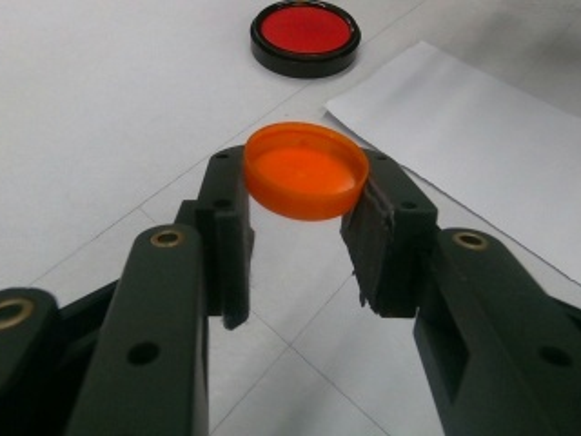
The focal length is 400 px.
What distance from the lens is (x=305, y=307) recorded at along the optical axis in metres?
0.156

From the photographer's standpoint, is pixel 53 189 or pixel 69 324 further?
pixel 53 189

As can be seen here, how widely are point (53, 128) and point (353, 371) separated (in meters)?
0.190

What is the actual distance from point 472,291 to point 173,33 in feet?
0.855

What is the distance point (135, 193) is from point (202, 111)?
6.4cm

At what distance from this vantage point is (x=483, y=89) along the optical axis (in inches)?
9.50

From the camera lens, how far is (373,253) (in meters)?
0.088

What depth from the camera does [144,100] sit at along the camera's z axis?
219 mm

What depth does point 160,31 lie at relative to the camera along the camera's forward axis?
0.258 meters

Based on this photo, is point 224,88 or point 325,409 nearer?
point 325,409

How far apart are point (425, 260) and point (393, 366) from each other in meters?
0.081

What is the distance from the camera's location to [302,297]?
15.8cm

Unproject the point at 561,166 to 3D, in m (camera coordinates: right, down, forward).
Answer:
(0.140, -0.027, 0.209)

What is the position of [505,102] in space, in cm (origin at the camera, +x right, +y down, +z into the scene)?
(12.6, -6.7, 23.6)

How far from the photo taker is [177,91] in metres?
0.225

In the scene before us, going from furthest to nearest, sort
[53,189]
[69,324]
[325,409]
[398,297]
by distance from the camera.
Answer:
1. [53,189]
2. [325,409]
3. [398,297]
4. [69,324]

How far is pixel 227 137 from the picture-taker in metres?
0.207
